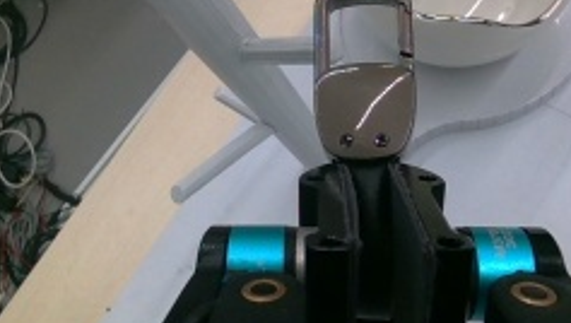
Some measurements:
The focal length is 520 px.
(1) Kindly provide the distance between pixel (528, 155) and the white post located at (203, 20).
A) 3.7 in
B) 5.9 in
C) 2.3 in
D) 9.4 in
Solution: D
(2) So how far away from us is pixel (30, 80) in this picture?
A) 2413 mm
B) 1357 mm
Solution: B
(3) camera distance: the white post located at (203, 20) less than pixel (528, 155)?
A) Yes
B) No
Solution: A
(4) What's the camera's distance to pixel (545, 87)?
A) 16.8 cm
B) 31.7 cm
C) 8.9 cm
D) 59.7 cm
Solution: B
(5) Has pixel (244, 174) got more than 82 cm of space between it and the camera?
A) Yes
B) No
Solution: B
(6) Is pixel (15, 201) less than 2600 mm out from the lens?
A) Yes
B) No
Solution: A
